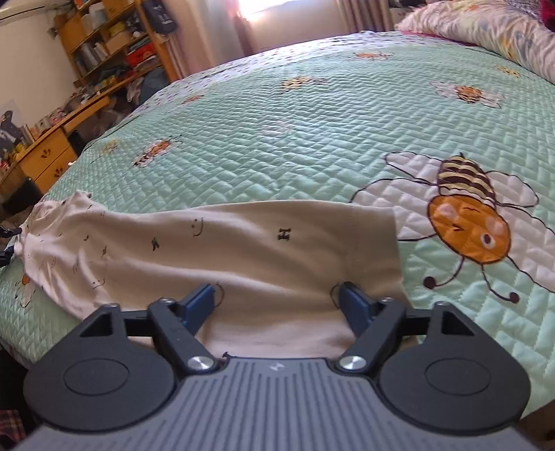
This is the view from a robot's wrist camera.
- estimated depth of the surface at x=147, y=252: 21.4 cm
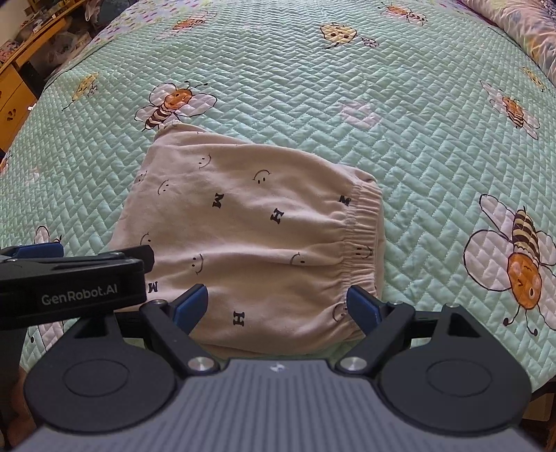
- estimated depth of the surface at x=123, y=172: 27.7 cm
